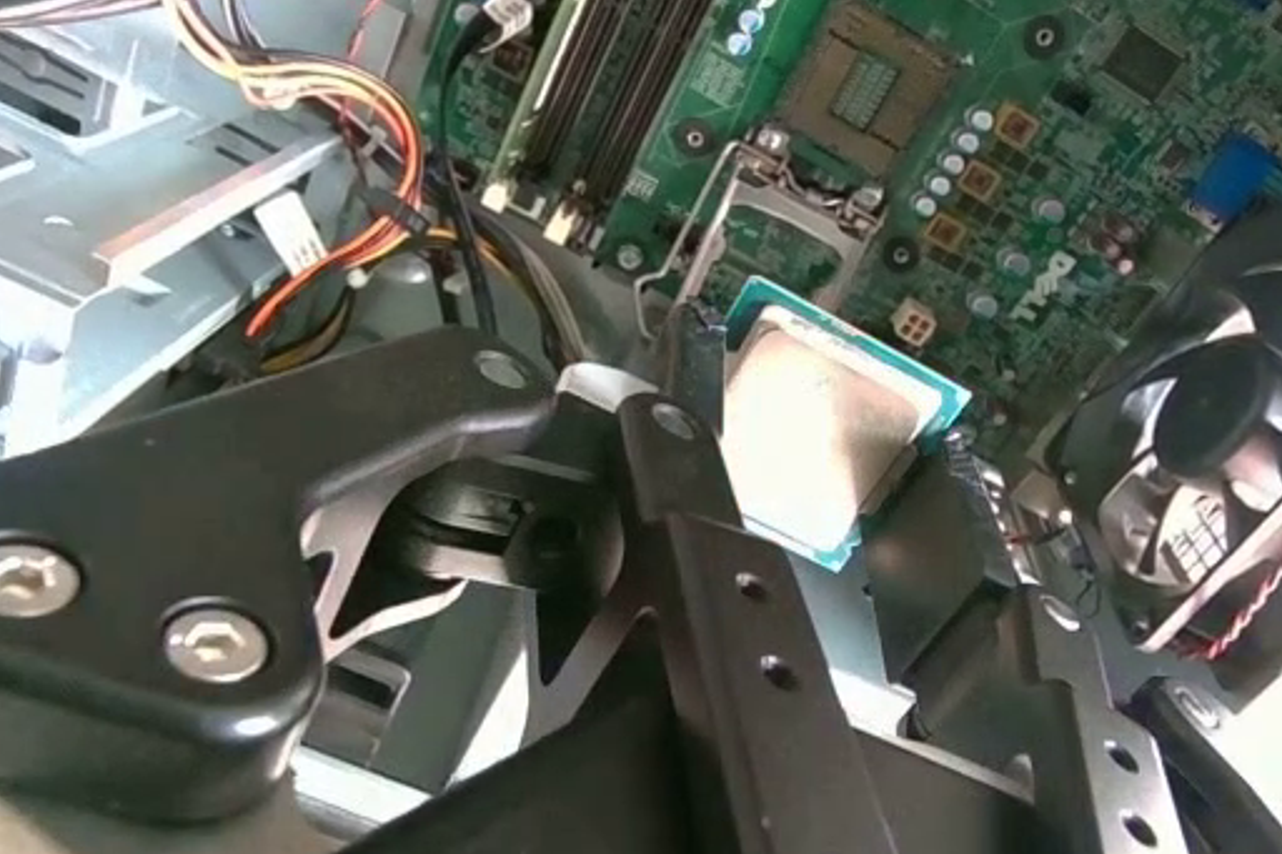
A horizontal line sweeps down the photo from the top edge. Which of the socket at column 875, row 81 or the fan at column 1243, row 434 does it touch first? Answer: The socket.
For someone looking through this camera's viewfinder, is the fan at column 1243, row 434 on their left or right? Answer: Right.
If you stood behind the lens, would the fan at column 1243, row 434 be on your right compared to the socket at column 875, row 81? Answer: Yes.
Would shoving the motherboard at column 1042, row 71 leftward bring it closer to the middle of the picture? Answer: Yes.
